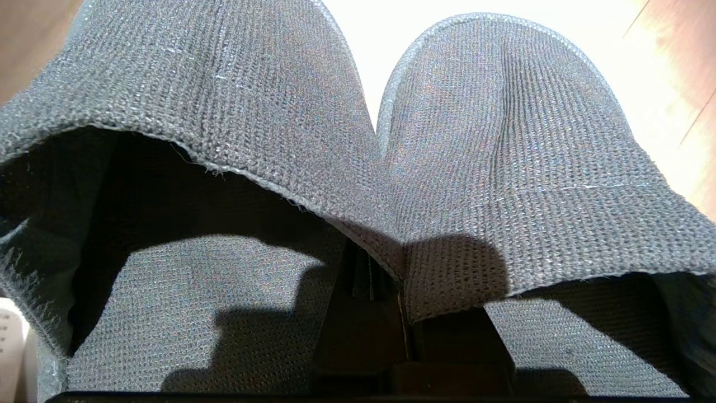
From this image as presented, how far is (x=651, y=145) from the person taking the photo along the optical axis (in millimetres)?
626

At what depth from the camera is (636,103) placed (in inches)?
24.64
